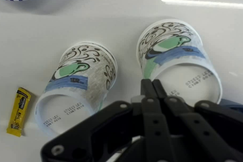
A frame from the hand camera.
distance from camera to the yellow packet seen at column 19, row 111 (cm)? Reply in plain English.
The distance from the camera to the yellow packet seen at column 19, row 111 is 35 cm.

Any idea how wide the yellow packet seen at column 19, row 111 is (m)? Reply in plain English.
The breadth of the yellow packet seen at column 19, row 111 is about 0.03 m.

